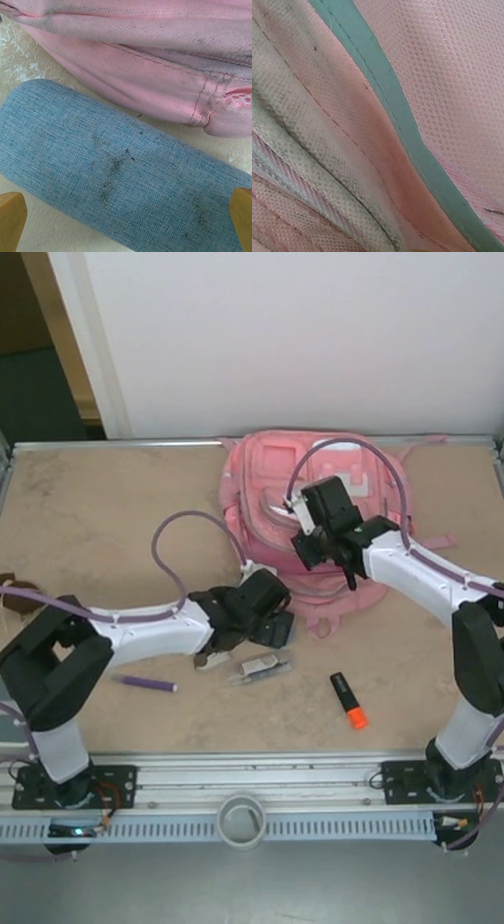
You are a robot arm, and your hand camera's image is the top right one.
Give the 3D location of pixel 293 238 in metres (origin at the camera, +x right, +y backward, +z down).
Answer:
(-0.023, -0.093, 0.031)

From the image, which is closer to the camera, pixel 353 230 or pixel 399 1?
pixel 353 230

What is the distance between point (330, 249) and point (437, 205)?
0.037m

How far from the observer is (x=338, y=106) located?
10.5 centimetres

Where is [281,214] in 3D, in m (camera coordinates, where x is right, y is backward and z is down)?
(-0.026, -0.092, 0.024)

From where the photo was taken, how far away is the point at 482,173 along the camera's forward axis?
121mm

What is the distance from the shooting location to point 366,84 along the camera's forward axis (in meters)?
0.110

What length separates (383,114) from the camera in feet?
0.361

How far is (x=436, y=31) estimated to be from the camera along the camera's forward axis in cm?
12.8

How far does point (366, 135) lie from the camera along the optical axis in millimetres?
108

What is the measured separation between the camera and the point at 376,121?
110 millimetres

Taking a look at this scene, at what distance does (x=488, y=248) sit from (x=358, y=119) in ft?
0.200

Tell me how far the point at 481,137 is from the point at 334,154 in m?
0.062

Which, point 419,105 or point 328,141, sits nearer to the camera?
point 328,141

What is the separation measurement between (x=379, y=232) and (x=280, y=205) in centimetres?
3.0

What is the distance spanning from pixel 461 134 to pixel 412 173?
0.089 feet

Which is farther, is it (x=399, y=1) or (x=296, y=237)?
(x=399, y=1)

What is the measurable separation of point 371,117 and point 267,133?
38 mm

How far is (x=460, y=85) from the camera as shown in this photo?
12.5 centimetres

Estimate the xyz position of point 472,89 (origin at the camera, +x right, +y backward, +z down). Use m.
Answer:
(0.036, -0.125, -0.014)

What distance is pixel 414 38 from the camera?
127 mm
